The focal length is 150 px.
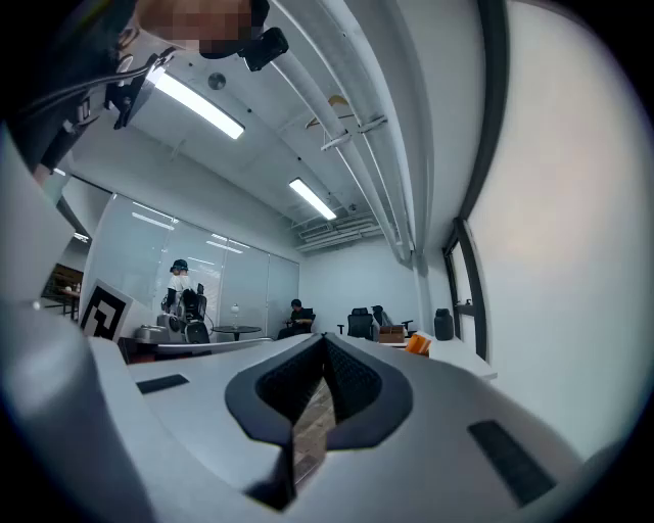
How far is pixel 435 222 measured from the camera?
132.8cm

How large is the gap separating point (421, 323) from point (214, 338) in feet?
12.141

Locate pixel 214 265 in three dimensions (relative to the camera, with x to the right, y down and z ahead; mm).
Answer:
(-2101, 129, 2465)

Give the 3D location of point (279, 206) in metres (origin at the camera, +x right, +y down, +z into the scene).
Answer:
(-1.212, -1.283, 3.649)

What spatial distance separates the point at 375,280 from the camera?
3540mm

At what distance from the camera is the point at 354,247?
406.0cm

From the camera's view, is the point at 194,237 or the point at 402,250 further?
the point at 402,250

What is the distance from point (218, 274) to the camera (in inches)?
98.68

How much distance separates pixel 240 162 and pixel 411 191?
2.813 m

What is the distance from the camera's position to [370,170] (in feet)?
7.670

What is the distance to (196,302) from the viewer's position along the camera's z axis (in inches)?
56.52

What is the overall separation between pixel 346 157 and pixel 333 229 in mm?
2882

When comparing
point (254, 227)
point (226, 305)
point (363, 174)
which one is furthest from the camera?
point (254, 227)

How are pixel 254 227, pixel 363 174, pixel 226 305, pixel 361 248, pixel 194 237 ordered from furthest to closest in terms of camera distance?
pixel 361 248
pixel 254 227
pixel 226 305
pixel 194 237
pixel 363 174

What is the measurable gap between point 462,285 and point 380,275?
6.624 feet

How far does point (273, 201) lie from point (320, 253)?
6.368ft

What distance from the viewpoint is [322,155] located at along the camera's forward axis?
212.9cm

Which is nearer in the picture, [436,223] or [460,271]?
[436,223]

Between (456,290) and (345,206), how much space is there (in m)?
2.632

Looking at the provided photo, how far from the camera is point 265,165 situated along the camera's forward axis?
244.5 cm

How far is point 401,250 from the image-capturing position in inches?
118.34

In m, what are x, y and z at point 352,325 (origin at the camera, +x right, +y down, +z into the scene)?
(0.487, 1.367, 2.958)
